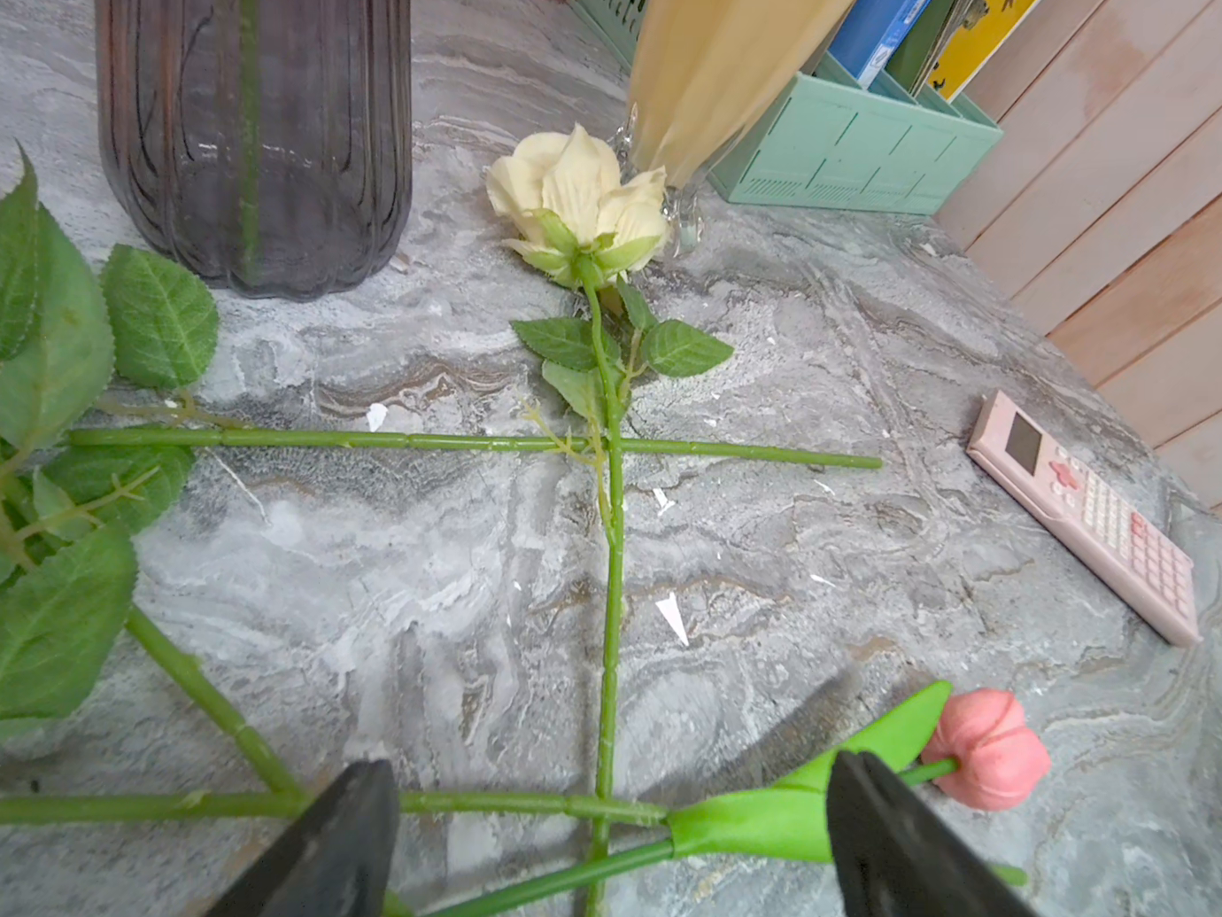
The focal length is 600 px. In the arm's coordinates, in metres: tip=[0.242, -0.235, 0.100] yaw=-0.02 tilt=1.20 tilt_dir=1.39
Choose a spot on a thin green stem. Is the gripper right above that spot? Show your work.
Thin green stem: at (583, 874)
Going straight down, the gripper lands at: (482, 854)
Error right in the image ~ 0.025 m
Error up in the image ~ -0.004 m
Image right, in the arm's axes = (cos(yaw), sin(yaw)) = (cos(-0.02), sin(-0.02)) = (1.000, -0.020)
Image up, in the arm's axes = (-sin(yaw), cos(yaw)) = (0.020, 1.000)
Move = error right * image right + error up * image up = 0.025 * (1.000, -0.020) + (-0.004) * (0.020, 1.000) = (0.025, -0.005) m
New position = tip + move = (0.242, -0.235) + (0.025, -0.005) = (0.267, -0.240) m
Distance to move = sqrt(0.025**2 + (-0.005)**2) = 0.025 m
Lined up (within 0.02 m)? 0.025 >= 0.02, so no
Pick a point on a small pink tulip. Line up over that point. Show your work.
Small pink tulip: at (984, 734)
Going straight down, the gripper lands at: (482, 854)
Error right in the image ~ 0.171 m
Error up in the image ~ 0.039 m
Image right, in the arm's axes = (cos(yaw), sin(yaw)) = (cos(-0.02), sin(-0.02)) = (1.000, -0.020)
Image up, in the arm's axes = (-sin(yaw), cos(yaw)) = (0.020, 1.000)
Move = error right * image right + error up * image up = 0.171 * (1.000, -0.020) + 0.039 * (0.020, 1.000) = (0.172, 0.036) m
New position = tip + move = (0.242, -0.235) + (0.172, 0.036) = (0.414, -0.199) m
Distance to move = sqrt(0.172**2 + 0.036**2) = 0.176 m
Lined up before moving (within 0.02 m)? 0.176 >= 0.02, so no
